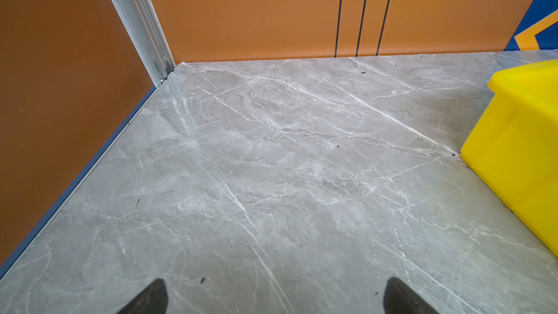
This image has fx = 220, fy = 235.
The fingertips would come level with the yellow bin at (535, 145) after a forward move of 3.1 inches.
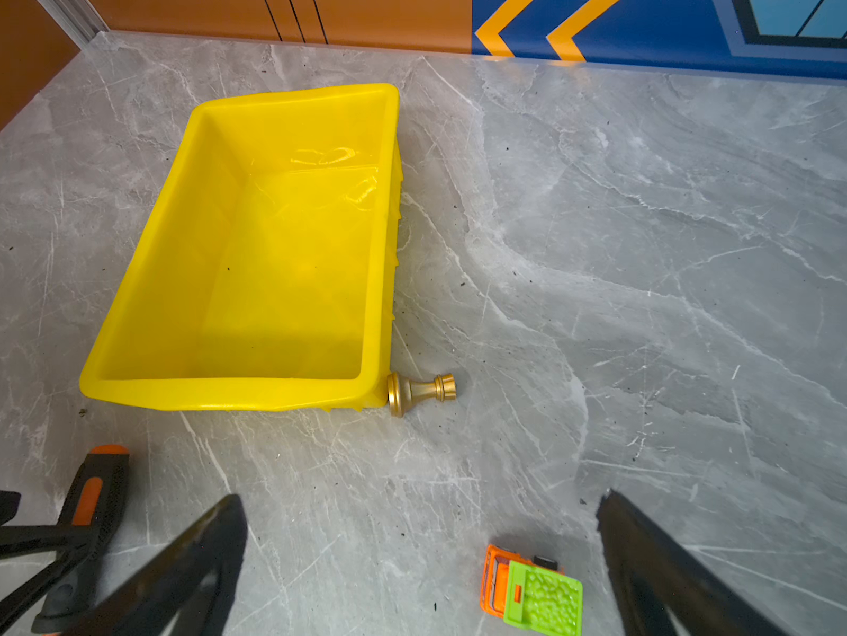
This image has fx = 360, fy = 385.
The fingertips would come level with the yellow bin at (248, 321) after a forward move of 8.0 inches.
